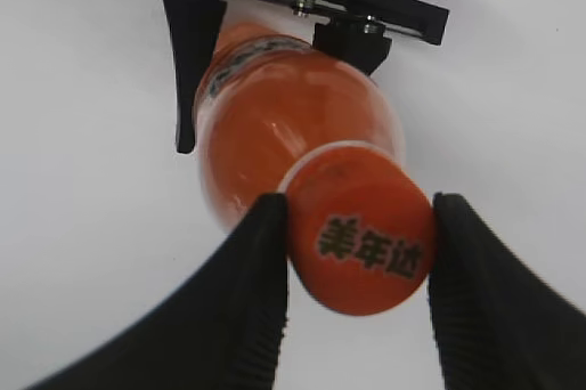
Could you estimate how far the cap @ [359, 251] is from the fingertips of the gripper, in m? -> 0.016 m
